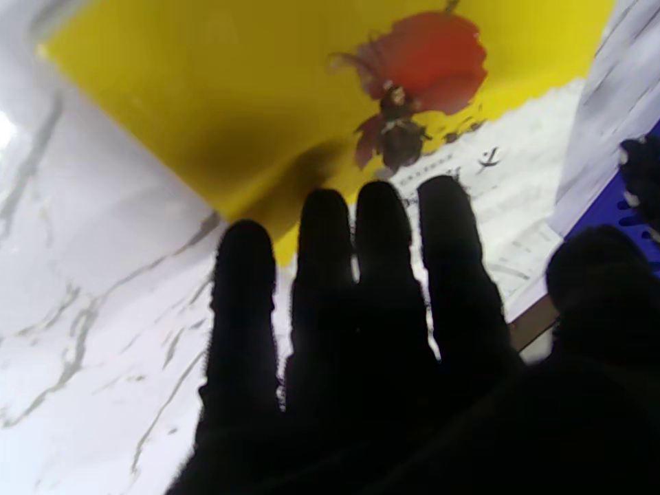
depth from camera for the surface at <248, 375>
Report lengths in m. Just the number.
0.083
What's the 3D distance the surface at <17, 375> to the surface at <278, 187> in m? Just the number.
0.100
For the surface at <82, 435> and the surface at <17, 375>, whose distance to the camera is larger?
surface at <82, 435>
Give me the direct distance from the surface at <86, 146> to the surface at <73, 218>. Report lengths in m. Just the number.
0.021
